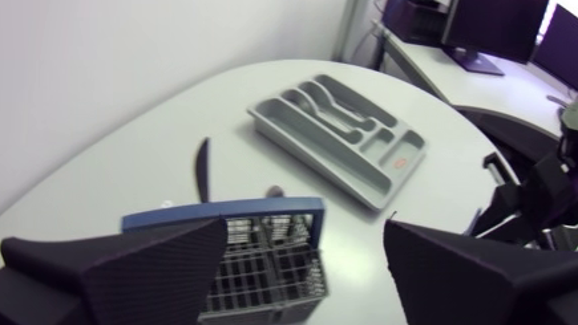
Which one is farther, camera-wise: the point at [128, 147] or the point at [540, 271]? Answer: point at [128, 147]
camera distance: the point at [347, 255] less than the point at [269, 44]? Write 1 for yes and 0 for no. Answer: 1
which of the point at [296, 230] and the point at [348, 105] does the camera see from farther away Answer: point at [348, 105]
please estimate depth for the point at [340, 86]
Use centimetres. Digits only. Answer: 78.9
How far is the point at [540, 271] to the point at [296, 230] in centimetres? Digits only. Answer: 35.5
